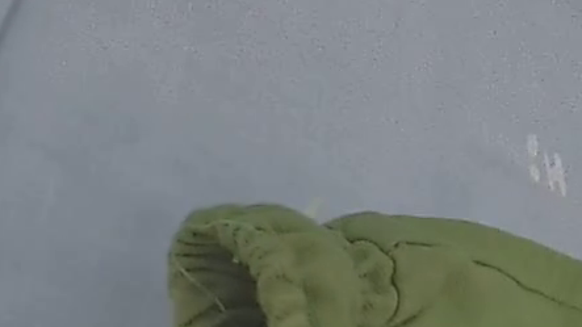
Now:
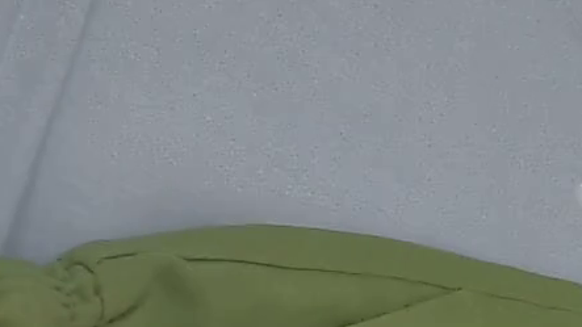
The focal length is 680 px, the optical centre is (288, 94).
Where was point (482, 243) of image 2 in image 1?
[418, 177]
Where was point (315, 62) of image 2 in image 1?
out of view
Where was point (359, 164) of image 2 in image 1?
[296, 93]
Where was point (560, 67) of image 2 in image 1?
[523, 21]
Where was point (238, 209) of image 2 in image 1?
[171, 122]
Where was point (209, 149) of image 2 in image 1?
[149, 67]
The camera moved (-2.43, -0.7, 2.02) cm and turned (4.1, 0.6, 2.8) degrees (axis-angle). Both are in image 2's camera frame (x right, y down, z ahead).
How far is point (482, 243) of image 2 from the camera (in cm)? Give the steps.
In image 1: (418, 177)
Lens distortion: too large to triangulate
Estimated depth ~ 27.6 cm
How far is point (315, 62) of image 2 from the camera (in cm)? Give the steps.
In image 1: out of view, so can't triangulate
Estimated depth ~ 24.7 cm
